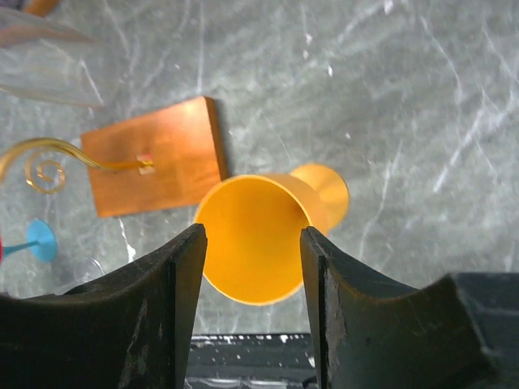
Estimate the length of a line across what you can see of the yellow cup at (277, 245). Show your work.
Physical span ≈ 7.6 cm
Opposite edges: (266, 174), (286, 297)
Span in the image = √((286 − 266)² + (297 − 174)²) = 125 px
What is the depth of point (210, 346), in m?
0.431
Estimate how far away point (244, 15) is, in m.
0.346
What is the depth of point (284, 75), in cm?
33.9
